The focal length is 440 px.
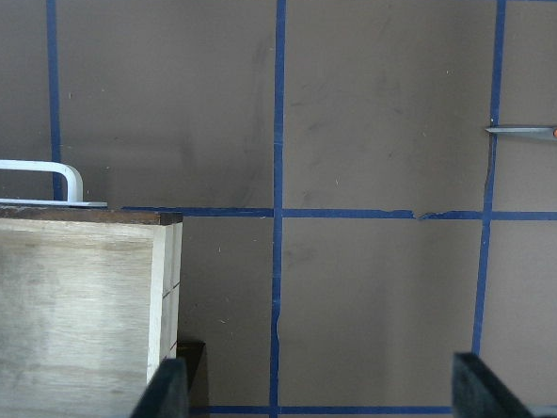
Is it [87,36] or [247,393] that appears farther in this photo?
[247,393]

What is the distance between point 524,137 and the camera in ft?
1.589

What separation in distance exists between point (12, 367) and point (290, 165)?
0.325 metres

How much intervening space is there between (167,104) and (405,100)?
26.0 cm

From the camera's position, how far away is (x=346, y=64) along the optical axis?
47.1 centimetres

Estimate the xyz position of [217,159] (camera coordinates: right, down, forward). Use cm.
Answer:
(-6.7, -5.5, 48.4)

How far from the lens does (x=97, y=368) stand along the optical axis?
0.384 metres

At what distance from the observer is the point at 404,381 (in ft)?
1.716

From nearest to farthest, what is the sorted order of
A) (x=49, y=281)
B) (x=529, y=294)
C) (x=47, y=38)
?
(x=49, y=281) → (x=47, y=38) → (x=529, y=294)

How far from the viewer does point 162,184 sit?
1.597ft

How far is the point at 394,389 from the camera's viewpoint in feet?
1.720

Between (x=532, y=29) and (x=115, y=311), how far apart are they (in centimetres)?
51.2

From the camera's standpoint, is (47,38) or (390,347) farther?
(390,347)

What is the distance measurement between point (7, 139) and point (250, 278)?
30.7 cm

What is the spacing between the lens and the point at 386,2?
462 mm

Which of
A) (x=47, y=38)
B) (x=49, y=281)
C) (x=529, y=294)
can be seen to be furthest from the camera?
(x=529, y=294)

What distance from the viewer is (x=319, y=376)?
0.521 meters

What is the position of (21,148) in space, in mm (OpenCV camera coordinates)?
(-282, -67, 479)

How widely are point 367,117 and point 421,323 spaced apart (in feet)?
0.814

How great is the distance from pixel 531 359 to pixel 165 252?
0.455 meters

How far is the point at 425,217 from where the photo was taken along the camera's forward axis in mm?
496

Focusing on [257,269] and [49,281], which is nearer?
[49,281]

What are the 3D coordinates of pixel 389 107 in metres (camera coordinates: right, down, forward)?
(0.122, -0.111, 0.478)
